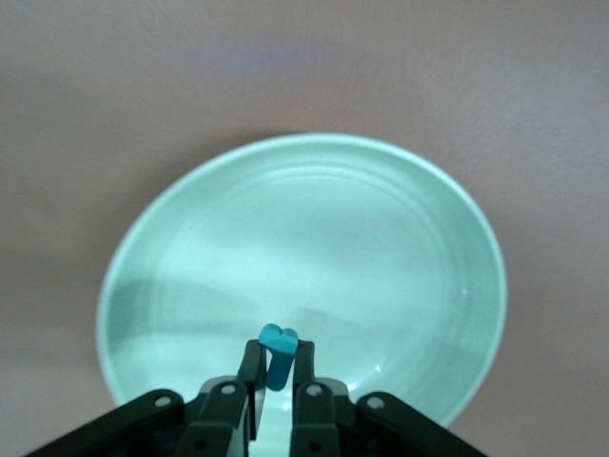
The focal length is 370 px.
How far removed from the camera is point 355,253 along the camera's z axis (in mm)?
190

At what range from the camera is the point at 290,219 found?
17.9cm

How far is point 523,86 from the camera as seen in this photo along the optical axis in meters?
0.182

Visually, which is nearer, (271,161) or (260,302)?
(271,161)

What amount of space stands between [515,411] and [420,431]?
20.5 cm

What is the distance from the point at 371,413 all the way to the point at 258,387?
49 millimetres

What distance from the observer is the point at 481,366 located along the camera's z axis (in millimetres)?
201

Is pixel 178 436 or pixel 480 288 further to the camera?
pixel 480 288

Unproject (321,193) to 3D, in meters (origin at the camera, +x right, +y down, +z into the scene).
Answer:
(0.007, -0.017, 0.177)

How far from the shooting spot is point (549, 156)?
0.195 meters

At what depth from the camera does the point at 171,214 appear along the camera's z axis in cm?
15.8

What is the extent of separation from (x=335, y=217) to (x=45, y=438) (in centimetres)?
20.7

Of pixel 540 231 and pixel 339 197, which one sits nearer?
pixel 339 197

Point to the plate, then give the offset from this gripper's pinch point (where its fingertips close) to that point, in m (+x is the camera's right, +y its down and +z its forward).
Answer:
[333,237], offset (0.024, -0.056, 0.022)

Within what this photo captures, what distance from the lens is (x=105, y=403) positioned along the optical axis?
0.206 metres

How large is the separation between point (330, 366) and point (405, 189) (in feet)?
0.357

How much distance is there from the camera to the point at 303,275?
0.625ft

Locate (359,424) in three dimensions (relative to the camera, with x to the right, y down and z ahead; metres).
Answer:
(0.015, 0.057, 0.108)
